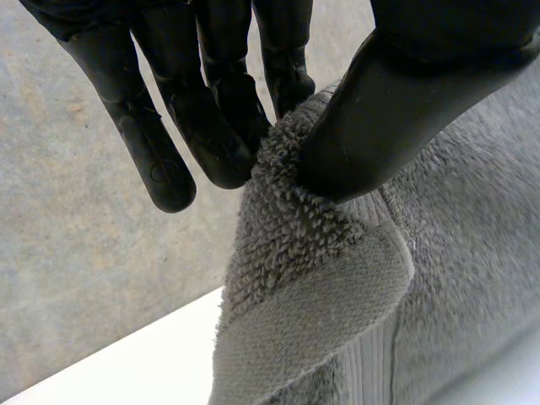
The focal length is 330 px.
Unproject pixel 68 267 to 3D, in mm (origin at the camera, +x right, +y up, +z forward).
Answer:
(-344, -105, 560)

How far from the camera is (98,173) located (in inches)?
22.66

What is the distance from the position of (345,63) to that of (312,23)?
125mm

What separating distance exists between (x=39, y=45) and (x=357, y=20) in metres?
0.70

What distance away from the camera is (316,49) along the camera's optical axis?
778 mm

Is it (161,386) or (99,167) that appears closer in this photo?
(161,386)

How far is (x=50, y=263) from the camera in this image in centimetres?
54.7

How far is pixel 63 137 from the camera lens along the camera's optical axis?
1.801 ft

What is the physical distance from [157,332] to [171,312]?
6.3 centimetres

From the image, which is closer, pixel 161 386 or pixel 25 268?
pixel 161 386

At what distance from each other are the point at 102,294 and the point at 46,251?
118mm

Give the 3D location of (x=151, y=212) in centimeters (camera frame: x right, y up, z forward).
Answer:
(-22.3, -1.3, 61.9)

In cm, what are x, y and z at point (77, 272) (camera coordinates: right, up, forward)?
(-33.3, -11.6, 56.5)

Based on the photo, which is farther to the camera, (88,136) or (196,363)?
(88,136)

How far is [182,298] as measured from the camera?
651 mm

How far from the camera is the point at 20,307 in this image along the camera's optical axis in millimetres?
530

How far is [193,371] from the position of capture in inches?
17.45

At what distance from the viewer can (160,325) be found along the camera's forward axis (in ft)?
1.98

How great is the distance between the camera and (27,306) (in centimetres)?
53.4

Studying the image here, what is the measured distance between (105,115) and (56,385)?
44.8 centimetres

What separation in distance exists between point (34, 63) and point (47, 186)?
0.20 m
